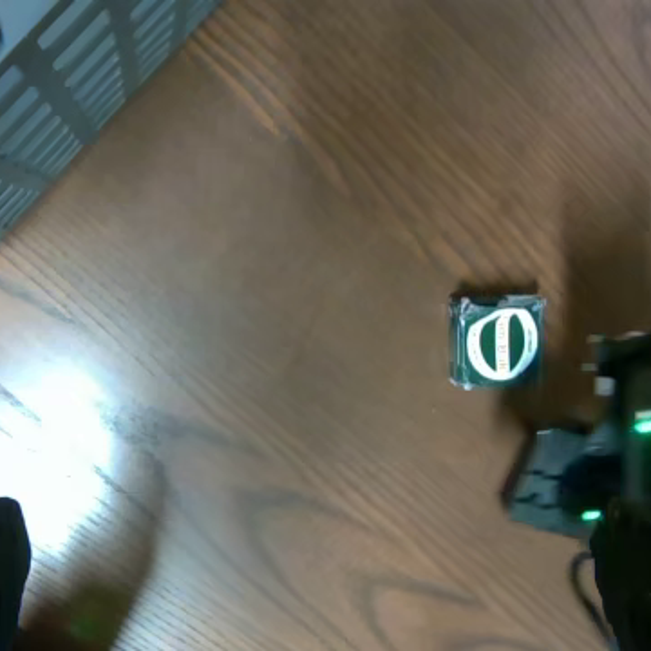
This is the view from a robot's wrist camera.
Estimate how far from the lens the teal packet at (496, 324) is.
about 41.3 centimeters
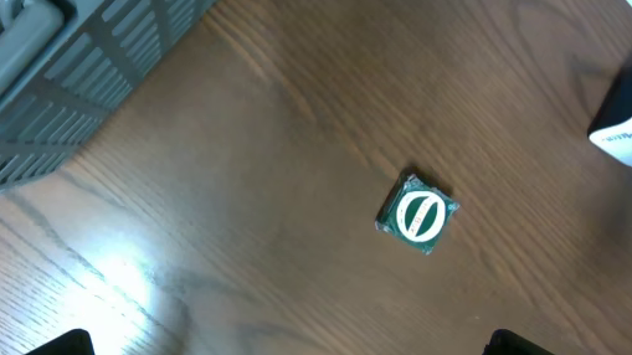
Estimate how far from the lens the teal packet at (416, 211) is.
about 41.2 centimeters
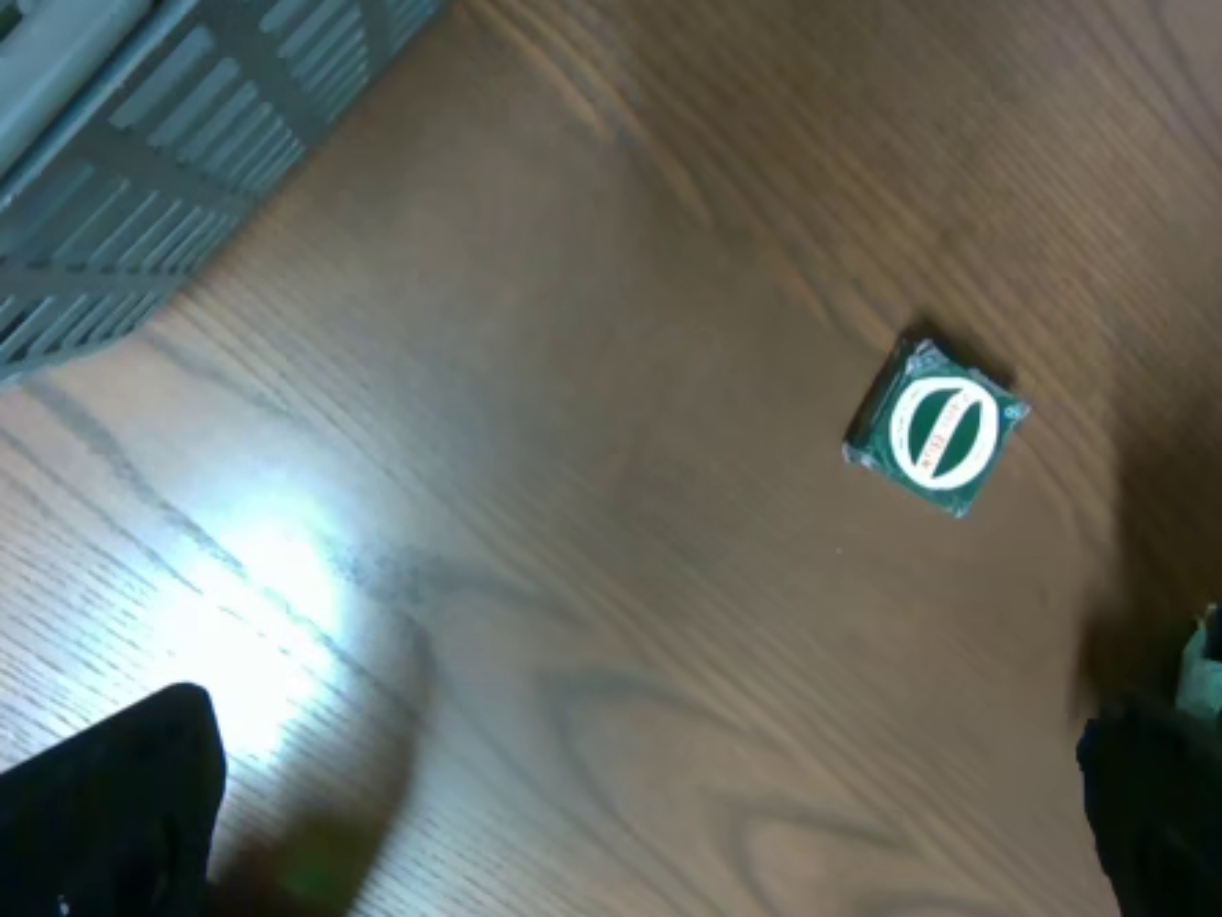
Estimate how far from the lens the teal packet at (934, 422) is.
about 41.3 centimeters
